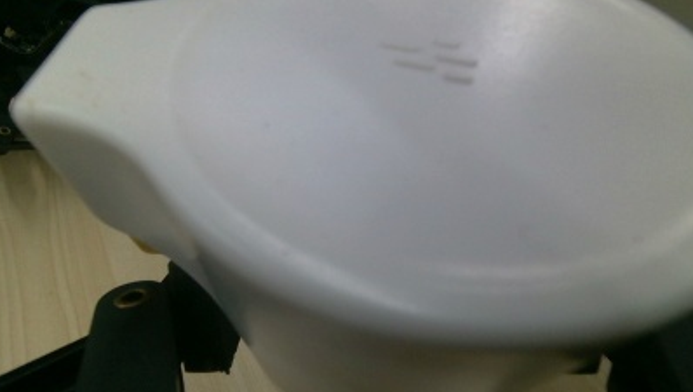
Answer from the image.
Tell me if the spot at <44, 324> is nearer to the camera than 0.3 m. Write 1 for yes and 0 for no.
1

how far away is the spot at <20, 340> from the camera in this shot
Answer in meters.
0.201

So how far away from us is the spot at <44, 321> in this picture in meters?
0.206

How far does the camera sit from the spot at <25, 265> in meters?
0.222

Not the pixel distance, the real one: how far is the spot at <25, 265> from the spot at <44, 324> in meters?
0.042

